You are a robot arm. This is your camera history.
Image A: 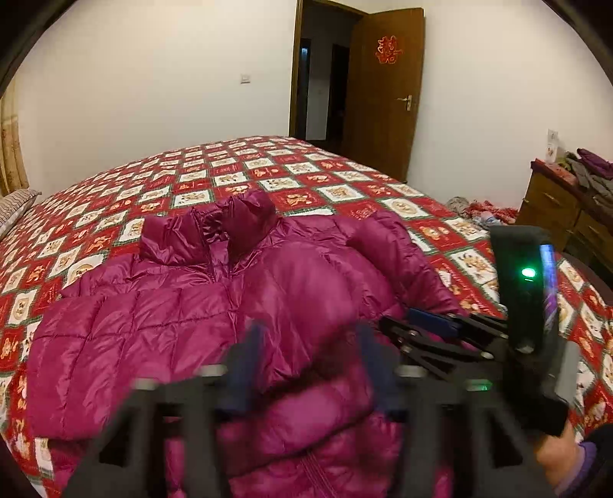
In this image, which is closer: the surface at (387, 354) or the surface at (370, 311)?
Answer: The surface at (387, 354).
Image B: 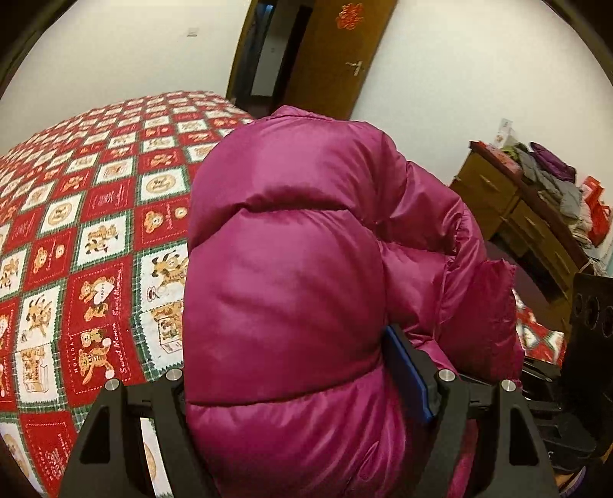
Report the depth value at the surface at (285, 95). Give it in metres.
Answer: About 2.234 m.
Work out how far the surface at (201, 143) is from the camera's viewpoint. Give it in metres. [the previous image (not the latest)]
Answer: About 1.642 m.
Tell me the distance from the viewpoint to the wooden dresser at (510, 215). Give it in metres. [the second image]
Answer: About 0.736 m.
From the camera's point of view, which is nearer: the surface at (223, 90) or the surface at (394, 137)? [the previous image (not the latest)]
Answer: The surface at (223, 90).
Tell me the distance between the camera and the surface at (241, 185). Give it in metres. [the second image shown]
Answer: About 0.091 m.
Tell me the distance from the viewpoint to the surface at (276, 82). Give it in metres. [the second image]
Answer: About 3.173 m.
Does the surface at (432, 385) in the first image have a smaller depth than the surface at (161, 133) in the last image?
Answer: Yes.
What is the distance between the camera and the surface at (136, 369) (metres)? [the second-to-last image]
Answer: About 0.136 m.
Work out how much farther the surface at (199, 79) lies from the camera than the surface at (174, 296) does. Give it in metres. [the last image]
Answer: About 1.187 m.
